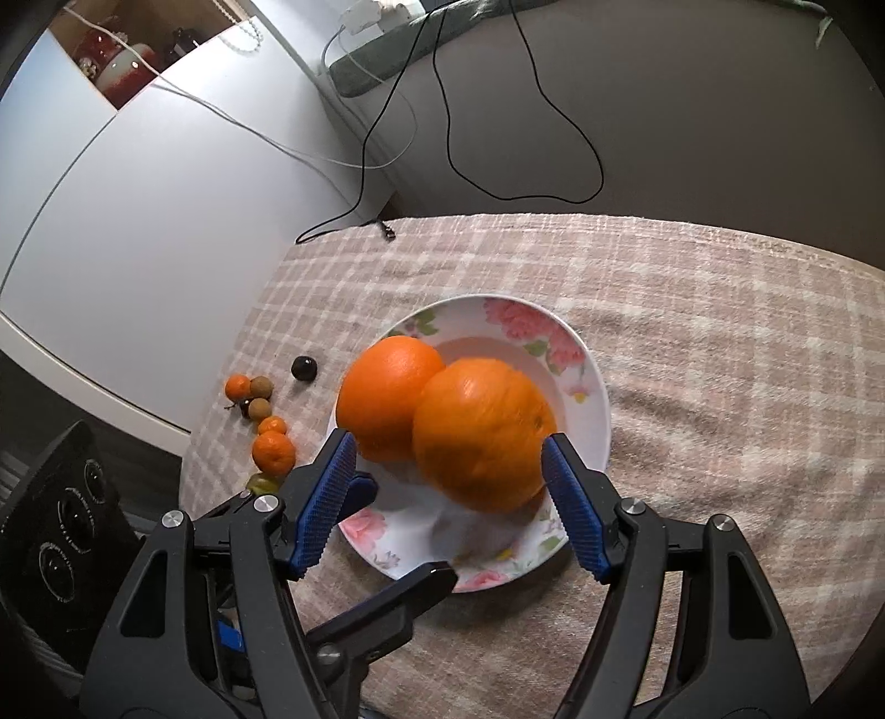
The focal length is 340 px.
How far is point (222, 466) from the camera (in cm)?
31.4
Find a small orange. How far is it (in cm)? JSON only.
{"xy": [382, 385], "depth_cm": 17.4}
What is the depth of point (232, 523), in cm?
6.2
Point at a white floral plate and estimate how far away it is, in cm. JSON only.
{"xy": [413, 525], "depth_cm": 18.2}
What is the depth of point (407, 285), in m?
0.306
